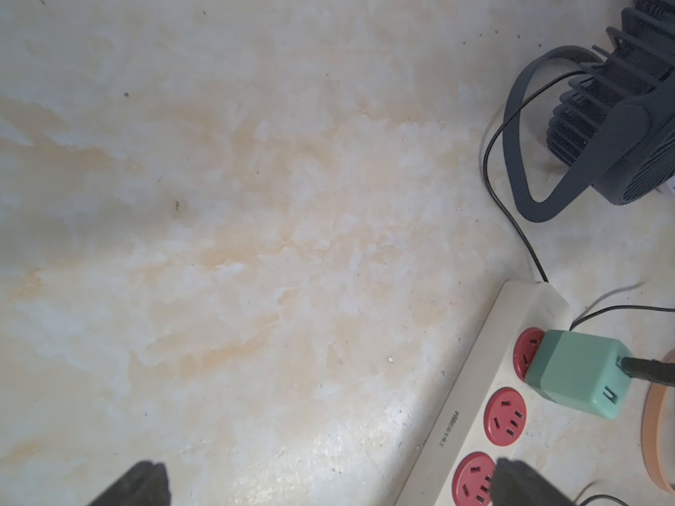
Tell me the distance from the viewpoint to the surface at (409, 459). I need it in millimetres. 236 millimetres
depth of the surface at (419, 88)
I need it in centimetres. 24.4 centimetres
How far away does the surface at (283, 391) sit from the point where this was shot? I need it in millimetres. 201 millimetres
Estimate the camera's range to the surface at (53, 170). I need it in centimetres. 15.8 centimetres
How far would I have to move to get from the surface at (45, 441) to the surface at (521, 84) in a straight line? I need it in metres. 0.361 metres
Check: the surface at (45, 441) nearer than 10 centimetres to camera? no
